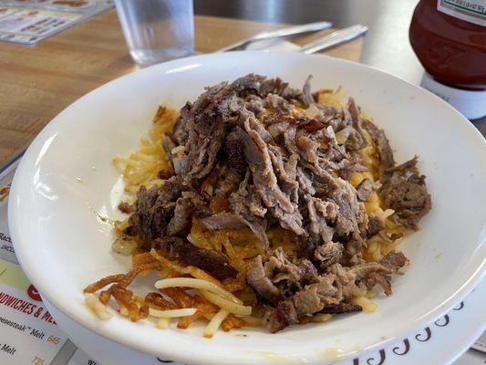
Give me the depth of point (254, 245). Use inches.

That's 12.4 in.

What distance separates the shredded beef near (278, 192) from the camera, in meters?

That's 0.305 m.

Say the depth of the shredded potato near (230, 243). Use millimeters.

314 mm from the camera.

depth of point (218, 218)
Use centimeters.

It's roughly 30.9 cm from the lens.

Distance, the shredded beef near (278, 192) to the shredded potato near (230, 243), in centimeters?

About 3.5 cm.

